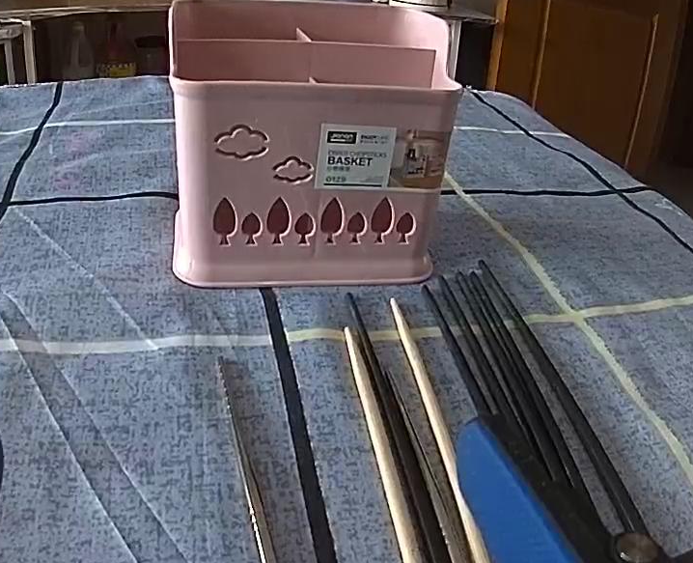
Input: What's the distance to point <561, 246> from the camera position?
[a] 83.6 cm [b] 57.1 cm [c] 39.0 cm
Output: c
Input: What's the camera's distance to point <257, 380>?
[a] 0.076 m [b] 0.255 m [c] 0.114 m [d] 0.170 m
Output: b
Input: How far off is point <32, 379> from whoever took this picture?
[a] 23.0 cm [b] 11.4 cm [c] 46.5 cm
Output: a
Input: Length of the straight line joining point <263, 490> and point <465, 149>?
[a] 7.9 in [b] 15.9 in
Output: b
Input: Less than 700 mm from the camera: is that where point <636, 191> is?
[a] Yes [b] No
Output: a
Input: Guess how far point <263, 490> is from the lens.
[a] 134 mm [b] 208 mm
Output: b
